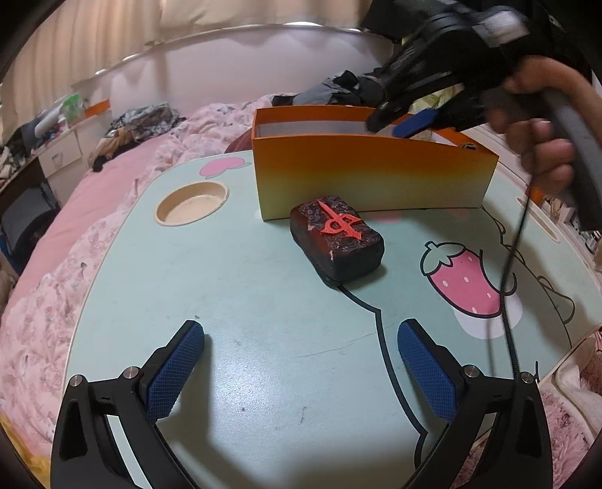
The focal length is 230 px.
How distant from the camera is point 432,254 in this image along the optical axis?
6.07 inches

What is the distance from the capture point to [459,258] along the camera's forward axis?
5.93 inches

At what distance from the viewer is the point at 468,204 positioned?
196mm

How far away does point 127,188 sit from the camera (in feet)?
1.69

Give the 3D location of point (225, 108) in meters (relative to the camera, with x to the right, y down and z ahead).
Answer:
(-0.322, -0.635, 0.813)

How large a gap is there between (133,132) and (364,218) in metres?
1.31

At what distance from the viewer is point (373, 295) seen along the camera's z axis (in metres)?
0.13

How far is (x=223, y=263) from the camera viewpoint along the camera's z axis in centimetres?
14.9

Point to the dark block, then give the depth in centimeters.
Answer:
(337, 235), 12.7 centimeters

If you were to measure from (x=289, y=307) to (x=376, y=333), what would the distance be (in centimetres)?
4.9

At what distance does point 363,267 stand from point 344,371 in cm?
5.9

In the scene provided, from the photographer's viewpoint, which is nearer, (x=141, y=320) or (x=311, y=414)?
(x=311, y=414)

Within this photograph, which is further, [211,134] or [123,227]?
[211,134]

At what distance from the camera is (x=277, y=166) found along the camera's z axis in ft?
0.50

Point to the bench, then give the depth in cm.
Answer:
[245, 301], 12.8 cm

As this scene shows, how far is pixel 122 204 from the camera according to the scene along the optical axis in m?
0.45

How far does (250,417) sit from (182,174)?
278 mm

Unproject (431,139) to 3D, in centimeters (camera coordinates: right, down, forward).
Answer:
(17.8, -15.9, 24.9)

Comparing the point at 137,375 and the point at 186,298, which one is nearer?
the point at 137,375
